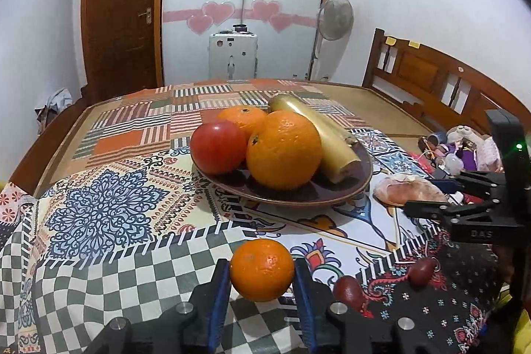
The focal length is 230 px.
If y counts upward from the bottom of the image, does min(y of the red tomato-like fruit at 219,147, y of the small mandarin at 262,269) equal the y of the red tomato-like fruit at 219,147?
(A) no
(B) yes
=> A
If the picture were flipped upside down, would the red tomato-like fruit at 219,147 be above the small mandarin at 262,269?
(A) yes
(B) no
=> B
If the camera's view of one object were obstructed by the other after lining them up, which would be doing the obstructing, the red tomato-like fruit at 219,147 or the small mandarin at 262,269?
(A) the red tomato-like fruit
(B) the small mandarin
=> B
